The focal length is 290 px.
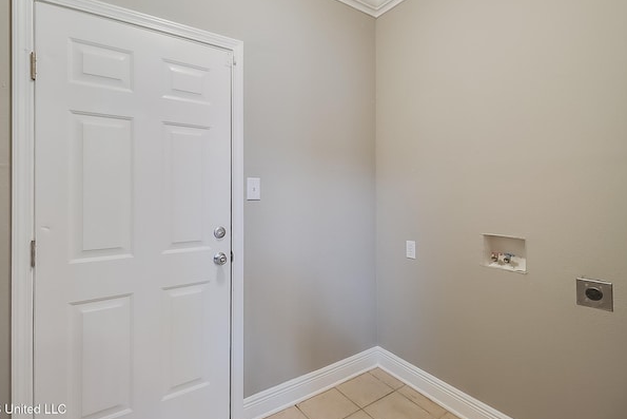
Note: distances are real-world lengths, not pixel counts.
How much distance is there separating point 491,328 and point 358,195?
1.14 meters

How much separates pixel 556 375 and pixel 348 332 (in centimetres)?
117

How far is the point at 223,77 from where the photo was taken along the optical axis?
157 cm

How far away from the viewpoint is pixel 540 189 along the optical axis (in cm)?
142

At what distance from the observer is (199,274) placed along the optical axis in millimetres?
1540

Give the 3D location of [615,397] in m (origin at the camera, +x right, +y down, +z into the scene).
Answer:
(1.28, 0.79, 1.24)

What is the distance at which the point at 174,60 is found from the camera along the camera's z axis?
143cm

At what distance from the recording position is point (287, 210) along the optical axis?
182 cm

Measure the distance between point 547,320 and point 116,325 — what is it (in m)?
2.05

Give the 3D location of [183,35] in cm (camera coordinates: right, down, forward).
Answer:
(-66, -89, 144)

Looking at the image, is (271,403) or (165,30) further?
(271,403)

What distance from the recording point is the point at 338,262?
2074 millimetres

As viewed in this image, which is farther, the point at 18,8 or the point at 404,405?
the point at 404,405

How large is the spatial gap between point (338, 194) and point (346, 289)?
2.28ft

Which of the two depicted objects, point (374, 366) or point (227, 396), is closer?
point (227, 396)

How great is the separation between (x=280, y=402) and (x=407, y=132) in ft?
6.39

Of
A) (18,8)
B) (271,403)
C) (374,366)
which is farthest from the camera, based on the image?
(374,366)

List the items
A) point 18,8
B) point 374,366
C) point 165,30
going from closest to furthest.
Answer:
point 18,8 → point 165,30 → point 374,366

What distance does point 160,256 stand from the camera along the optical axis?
1432mm

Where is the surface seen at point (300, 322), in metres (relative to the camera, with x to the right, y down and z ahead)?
(-0.08, 0.74, 1.90)

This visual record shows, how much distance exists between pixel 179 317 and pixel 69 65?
1.25m

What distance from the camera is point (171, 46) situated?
1420 mm

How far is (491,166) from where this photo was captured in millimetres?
1597
